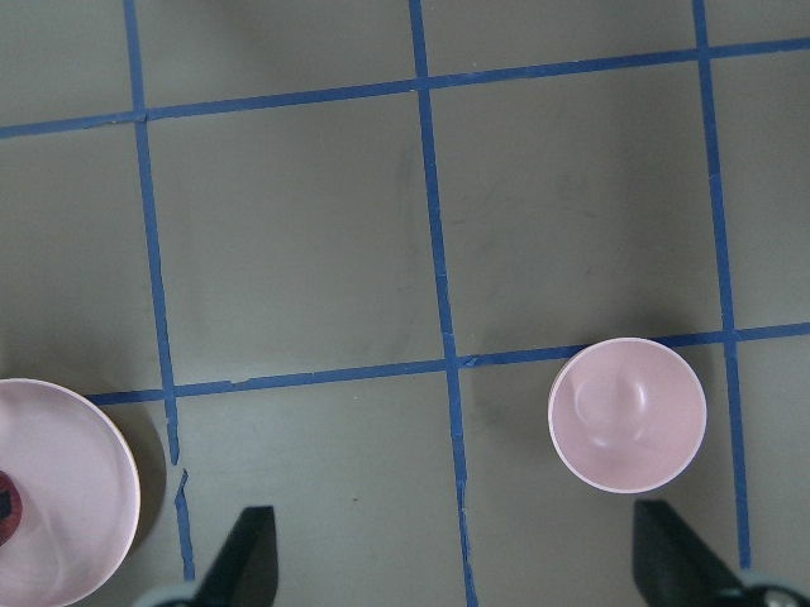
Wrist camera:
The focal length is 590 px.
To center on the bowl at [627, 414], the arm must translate right.
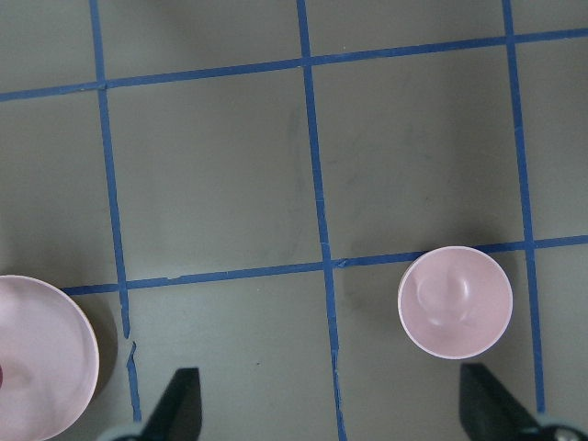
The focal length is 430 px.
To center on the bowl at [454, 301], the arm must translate right.
